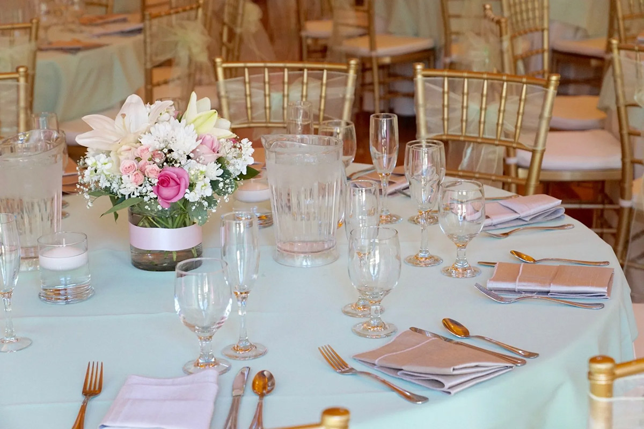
From where this photo was taken, how far away is the silver fork at pixel column 535, row 297?
A. 1.17 meters B. 1.99 meters
B.
Find the distance between the folded napkin at pixel column 433, row 363 and the camera.
A. 1.73 meters B. 1.11 meters
A.
1.4 meters — is the silver knife at pixel column 474, row 347 closer than that to the camera?
A. Yes B. No
B.
Tell me if the wine glass at pixel column 241, row 273 is farther away than the spot at column 119, row 279.
A. Yes B. No
B.
Quick one: depth of the white chair cushion at pixel column 578, row 151?
A. 2.37 meters B. 3.75 meters
B.
I'm wondering how far the silver knife at pixel column 474, row 347 is from the white chair cushion at pixel column 578, row 151.
A. 0.95 meters B. 2.06 meters
B.
Range to the spot at column 120, row 368?
A. 0.84 meters B. 1.79 meters
B.
Say the depth of the spot at column 296, row 124.
A. 9.84 meters B. 5.17 meters C. 2.71 meters
C.
